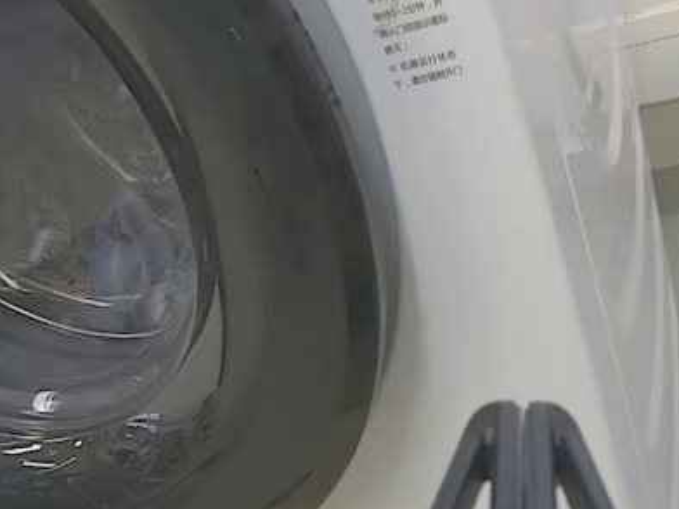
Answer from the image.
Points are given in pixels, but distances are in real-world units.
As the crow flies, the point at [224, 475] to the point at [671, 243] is 77.3 centimeters.
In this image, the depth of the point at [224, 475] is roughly 41.7 centimeters.
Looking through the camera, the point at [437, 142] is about 34.0 centimeters away.
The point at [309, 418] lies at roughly 37.5 centimeters from the camera.
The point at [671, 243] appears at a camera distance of 101.6 centimeters.
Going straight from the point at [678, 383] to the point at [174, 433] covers 43.8 centimeters.
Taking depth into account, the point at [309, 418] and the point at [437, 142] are 13.3 centimeters apart.
